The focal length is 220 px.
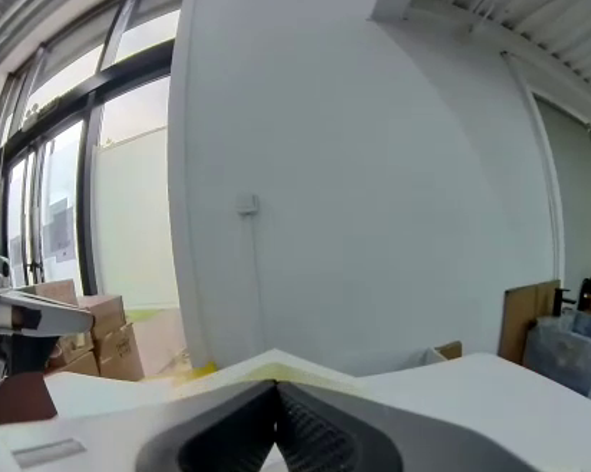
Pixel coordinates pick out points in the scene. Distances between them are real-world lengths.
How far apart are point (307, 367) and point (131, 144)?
181.9cm

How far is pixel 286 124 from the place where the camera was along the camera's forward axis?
0.974m

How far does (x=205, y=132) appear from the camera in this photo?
966 millimetres

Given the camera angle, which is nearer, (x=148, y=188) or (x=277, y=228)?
(x=277, y=228)

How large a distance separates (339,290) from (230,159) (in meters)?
0.760

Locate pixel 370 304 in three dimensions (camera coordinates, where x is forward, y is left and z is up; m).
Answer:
(0.916, -0.342, -0.299)

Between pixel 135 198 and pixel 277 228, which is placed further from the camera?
pixel 135 198

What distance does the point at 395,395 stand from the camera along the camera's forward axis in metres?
0.298

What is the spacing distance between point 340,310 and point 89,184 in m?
1.950

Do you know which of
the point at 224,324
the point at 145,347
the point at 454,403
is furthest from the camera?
the point at 145,347

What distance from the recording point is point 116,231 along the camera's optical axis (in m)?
1.267

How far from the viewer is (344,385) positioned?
0.274 meters

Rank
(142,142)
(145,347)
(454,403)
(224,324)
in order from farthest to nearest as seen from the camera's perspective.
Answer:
(142,142), (145,347), (224,324), (454,403)

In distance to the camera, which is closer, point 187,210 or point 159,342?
point 187,210

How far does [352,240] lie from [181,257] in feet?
2.505

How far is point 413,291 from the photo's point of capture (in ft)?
3.038

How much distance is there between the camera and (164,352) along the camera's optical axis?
1.199 metres

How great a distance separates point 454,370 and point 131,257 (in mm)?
1723

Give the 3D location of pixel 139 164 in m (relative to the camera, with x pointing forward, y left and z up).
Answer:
(1.303, 1.064, 0.543)

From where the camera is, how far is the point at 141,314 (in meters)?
1.217

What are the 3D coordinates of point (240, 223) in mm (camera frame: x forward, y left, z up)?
(934, 239, 60)

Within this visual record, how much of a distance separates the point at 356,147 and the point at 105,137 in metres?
1.843

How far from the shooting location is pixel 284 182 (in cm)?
95.2
